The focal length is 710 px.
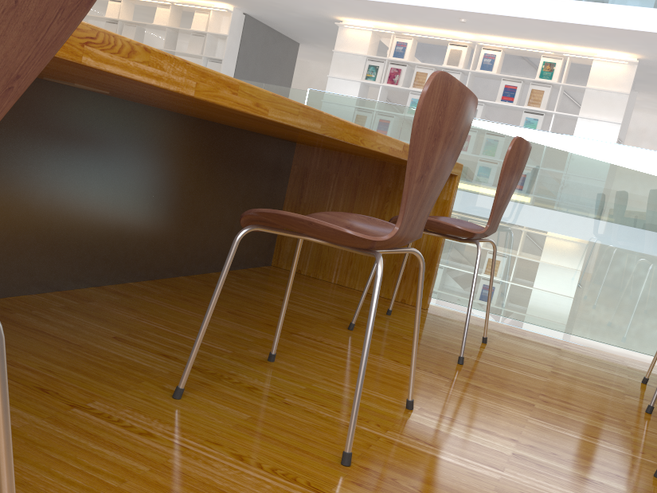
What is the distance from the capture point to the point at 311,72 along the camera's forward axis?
14.0 meters

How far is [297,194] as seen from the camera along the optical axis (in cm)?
310

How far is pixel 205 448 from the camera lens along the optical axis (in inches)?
45.8

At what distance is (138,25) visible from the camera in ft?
35.6

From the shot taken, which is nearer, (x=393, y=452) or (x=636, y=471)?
(x=393, y=452)

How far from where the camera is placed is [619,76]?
8.15 metres

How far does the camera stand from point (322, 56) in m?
12.9

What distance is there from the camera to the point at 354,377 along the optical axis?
5.73 feet

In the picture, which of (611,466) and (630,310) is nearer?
(611,466)

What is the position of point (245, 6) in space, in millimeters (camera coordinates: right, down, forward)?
(-1146, -3306, 9800)

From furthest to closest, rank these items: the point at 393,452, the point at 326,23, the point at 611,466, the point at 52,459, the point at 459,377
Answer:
the point at 326,23
the point at 459,377
the point at 611,466
the point at 393,452
the point at 52,459

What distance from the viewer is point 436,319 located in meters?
2.74

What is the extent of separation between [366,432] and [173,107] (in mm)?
919

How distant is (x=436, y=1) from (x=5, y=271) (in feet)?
22.3

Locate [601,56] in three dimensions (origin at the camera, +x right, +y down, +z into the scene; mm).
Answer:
(3046, -2114, 8072)

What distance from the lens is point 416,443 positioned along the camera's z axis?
4.61 ft

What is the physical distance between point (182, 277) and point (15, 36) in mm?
2081

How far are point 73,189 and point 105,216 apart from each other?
0.17 metres

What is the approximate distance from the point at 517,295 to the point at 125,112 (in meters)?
1.73

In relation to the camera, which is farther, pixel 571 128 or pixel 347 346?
pixel 571 128

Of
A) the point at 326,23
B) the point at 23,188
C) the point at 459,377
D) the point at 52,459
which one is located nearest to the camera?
the point at 52,459

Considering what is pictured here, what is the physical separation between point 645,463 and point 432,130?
938 mm

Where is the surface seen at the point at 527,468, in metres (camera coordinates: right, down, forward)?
(0.39, 0.44, 1.40)
